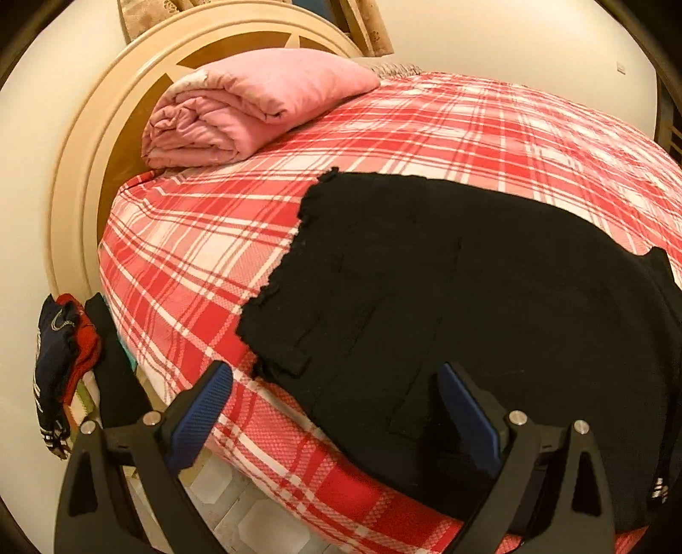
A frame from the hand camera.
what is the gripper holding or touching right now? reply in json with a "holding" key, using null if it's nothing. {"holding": null}
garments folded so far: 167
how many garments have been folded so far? 167 garments have been folded so far.
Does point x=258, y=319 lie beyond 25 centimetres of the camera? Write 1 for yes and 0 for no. 0
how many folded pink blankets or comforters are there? just one
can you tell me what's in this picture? a black piece of fabric is spread out on a bed with a red and white plaid cover, with a folded pink bundle near the headboard and gripper fingers in the foreground.
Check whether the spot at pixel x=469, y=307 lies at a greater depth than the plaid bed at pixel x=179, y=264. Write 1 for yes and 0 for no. 0
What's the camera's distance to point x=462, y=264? approx. 13.2 centimetres
